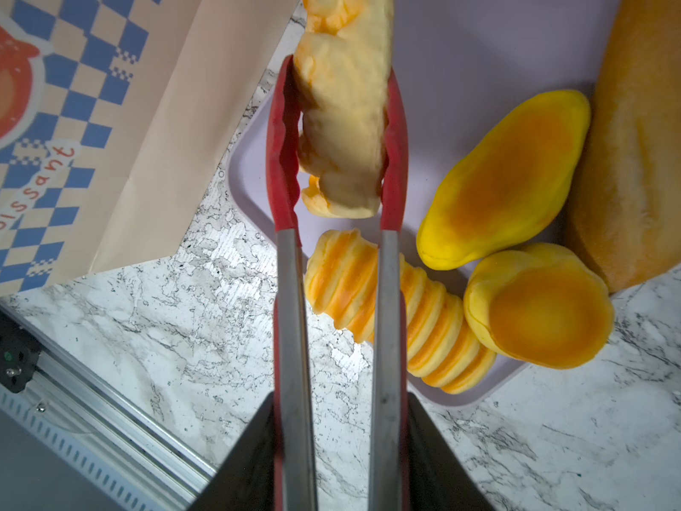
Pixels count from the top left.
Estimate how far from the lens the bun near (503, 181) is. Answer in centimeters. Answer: About 16.5 cm
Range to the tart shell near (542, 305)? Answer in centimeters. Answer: About 16.4 cm
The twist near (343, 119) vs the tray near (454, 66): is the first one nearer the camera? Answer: Yes
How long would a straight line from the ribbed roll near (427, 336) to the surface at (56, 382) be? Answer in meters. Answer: About 0.417 m
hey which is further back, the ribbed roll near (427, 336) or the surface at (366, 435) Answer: The surface at (366, 435)
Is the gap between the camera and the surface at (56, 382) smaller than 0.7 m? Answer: Yes
